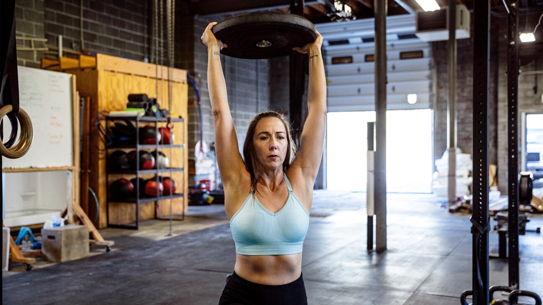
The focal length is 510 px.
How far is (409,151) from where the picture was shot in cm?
1336

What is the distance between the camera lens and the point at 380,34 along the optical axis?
549cm

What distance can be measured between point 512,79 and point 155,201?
236 inches

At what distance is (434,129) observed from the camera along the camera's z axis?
12.2 m

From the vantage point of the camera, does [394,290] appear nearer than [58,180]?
Yes

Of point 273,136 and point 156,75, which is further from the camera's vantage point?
point 156,75

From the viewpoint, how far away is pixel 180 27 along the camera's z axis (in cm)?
1110

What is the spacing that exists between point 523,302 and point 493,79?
905 centimetres

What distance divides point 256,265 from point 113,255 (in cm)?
410

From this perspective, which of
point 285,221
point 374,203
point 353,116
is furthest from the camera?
point 353,116

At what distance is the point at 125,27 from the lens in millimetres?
9680

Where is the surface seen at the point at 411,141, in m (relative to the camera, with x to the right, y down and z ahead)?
(3.57, -0.28, 12.95)

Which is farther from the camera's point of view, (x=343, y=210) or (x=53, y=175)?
(x=343, y=210)

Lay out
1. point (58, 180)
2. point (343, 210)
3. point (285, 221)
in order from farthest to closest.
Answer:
point (343, 210) → point (58, 180) → point (285, 221)

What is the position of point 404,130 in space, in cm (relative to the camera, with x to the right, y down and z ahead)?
(341, -57, 1306)

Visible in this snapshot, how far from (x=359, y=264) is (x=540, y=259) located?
1.87 meters

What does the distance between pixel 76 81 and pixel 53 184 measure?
152 centimetres

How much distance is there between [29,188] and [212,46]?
19.8 feet

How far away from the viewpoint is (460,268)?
4.75m

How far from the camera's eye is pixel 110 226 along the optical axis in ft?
23.9

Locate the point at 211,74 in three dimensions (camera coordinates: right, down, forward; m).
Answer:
(-0.22, -0.29, 1.89)

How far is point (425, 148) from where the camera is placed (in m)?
12.6

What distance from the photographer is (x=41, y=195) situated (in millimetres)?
7121
